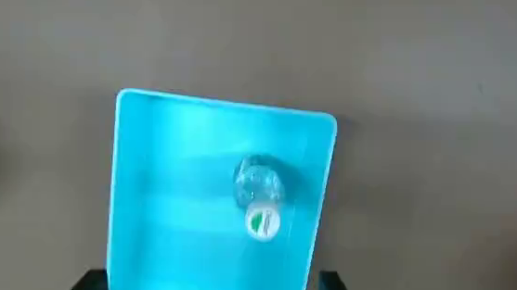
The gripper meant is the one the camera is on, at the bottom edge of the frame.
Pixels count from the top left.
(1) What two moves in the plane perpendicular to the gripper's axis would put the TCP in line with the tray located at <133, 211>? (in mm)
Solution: Left: 133 mm and down: 60 mm.
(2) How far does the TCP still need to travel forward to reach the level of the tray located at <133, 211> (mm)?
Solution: Around 320 mm.
